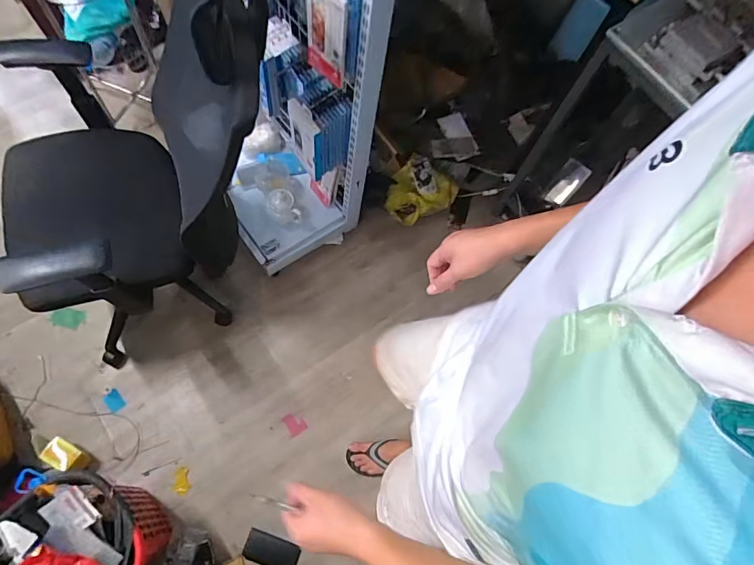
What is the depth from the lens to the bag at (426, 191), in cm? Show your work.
Opposite edges: (441, 171), (400, 222)
Physical size across the view ≈ 24.9 cm
Size in pixels = √((441 - 400)² + (222 - 171)²) = 65 px
Focal length ≈ 430 px
Depth = focal length · physical size / size in pixels = 430 · 24.9 / 65 = 164.7 cm
